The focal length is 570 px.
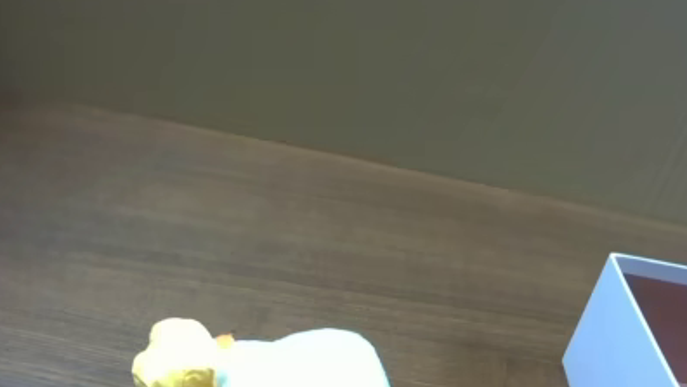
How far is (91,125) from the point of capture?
61.5 cm

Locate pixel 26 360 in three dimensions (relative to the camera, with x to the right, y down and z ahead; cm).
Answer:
(-17.6, 9.3, 32.5)

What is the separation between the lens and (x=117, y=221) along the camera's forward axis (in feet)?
1.51

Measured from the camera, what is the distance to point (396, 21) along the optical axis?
0.57 m

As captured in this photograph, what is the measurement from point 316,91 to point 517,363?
0.36 metres

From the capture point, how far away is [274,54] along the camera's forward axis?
60.5 centimetres

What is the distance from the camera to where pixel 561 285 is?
18.08 inches

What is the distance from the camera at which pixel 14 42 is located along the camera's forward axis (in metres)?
0.65

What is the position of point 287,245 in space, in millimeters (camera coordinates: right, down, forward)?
(-45, 43, 461)

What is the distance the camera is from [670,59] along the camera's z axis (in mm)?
536

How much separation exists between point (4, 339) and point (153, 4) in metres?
0.39

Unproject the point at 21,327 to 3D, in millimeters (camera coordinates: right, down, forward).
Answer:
(-190, 80, 346)

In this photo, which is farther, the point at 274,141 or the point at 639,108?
the point at 274,141

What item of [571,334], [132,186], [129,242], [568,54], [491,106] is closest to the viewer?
[571,334]

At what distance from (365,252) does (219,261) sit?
0.12m

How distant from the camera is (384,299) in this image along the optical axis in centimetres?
41.5

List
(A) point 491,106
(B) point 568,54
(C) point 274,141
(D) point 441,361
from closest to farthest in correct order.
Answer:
(D) point 441,361, (B) point 568,54, (A) point 491,106, (C) point 274,141

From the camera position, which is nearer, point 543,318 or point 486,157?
point 543,318

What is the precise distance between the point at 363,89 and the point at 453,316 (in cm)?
28.8

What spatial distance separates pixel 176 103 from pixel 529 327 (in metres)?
0.45

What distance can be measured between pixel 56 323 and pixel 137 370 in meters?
0.11

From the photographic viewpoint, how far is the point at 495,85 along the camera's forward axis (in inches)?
22.73

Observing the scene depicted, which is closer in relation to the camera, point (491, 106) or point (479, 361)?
point (479, 361)
